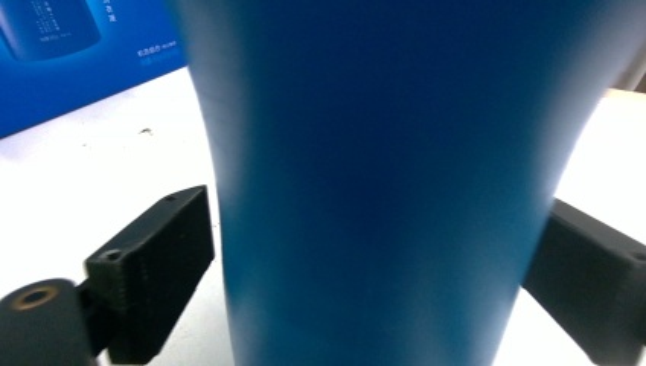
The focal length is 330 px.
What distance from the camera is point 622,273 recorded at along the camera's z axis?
6.1 cm

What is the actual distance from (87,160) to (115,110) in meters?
0.081

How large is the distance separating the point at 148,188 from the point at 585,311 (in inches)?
8.47

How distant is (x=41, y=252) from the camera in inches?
6.58

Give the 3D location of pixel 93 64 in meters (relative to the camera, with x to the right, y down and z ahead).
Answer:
(-0.203, -0.105, 0.292)

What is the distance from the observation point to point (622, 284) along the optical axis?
61 mm

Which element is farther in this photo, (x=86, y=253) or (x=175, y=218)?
(x=86, y=253)

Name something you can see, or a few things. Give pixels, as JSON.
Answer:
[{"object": "bottle", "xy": [381, 189]}]

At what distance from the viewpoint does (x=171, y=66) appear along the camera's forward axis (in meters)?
0.361

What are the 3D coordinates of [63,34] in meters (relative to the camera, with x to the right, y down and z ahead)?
(-0.209, -0.119, 0.265)

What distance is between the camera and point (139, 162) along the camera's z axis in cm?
22.9

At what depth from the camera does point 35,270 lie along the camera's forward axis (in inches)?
6.23

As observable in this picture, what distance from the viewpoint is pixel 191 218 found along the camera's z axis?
0.084 meters

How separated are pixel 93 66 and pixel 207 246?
0.942ft

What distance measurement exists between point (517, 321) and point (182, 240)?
0.136m

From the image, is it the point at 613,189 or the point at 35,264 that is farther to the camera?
the point at 613,189

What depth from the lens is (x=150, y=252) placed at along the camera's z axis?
6.5 centimetres

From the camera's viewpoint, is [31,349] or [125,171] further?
[125,171]
